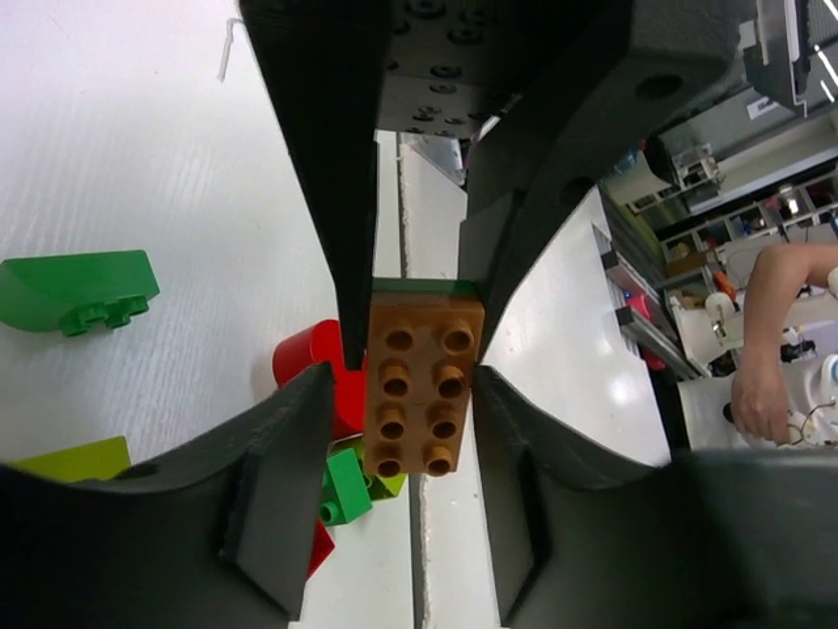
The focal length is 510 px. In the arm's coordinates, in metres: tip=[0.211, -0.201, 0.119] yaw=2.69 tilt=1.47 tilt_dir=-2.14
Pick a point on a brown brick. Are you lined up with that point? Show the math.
Brown brick: at (422, 393)
Spot straight below the gripper: (400, 378)
Gap right in the image ≈ 0.008 m
Gap up in the image ≈ -0.003 m
Image right, in the arm's axes = (cos(yaw), sin(yaw)) = (cos(2.69), sin(2.69)) = (-0.900, 0.436)
Image up, in the arm's axes = (-sin(yaw), cos(yaw)) = (-0.436, -0.900)
Move = gap right × image right + gap up × image up = 0.008 × (-0.900, 0.436) + (-0.003) × (-0.436, -0.900) = (-0.006, 0.006) m
Goal = tip + move = (0.211, -0.201) + (-0.006, 0.006) = (0.205, -0.195) m
Length of the move = √((-0.006)² + 0.006²) = 0.008 m
Lined up (within 0.02 m)? 0.008 < 0.02, so yes
